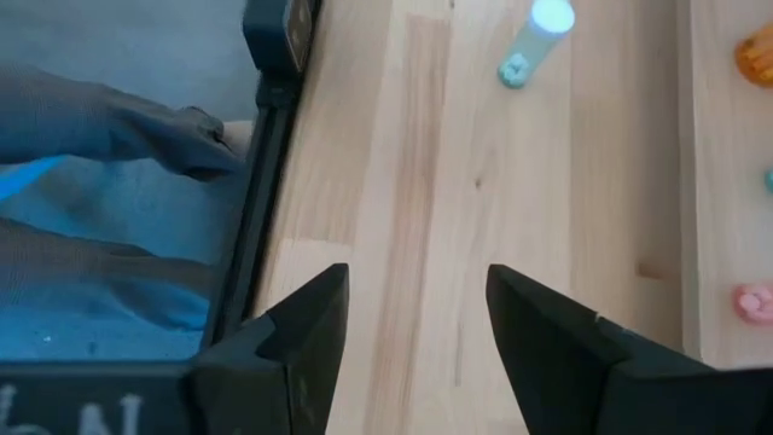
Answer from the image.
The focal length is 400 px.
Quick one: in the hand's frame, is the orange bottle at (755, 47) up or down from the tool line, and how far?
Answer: Move 7.0 cm up.
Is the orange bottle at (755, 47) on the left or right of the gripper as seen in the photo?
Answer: Right!
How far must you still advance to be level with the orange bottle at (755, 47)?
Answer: 17.0 cm in the pointing direction.
